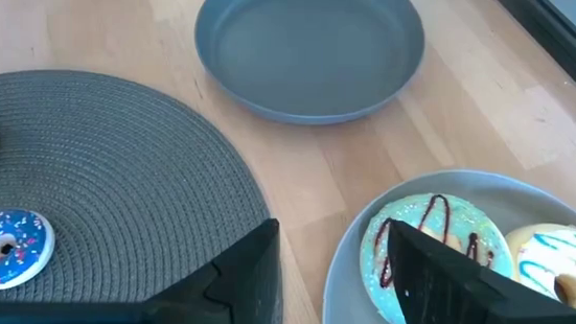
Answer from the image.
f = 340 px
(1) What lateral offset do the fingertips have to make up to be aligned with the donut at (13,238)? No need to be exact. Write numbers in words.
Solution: Nineteen centimetres left.
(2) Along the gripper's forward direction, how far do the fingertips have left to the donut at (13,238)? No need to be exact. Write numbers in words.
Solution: Eight centimetres.
